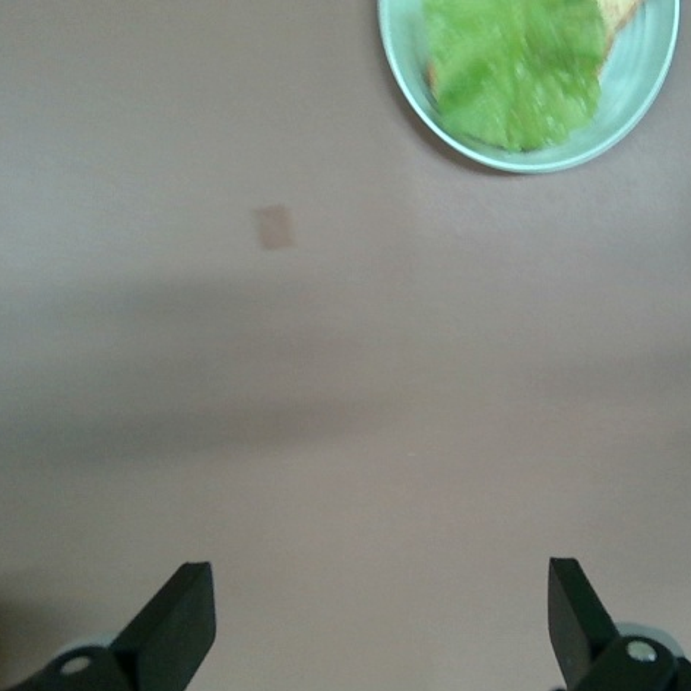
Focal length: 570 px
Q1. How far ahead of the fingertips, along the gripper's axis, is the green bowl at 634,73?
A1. Close to 25.0 cm.

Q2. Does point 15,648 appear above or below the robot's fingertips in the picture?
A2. Point 15,648 appears below the robot's fingertips in the picture.

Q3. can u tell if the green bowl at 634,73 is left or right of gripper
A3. For the green bowl at 634,73, it's right.

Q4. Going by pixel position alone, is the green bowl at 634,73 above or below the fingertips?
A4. In the picture, the green bowl at 634,73 is above the fingertips.

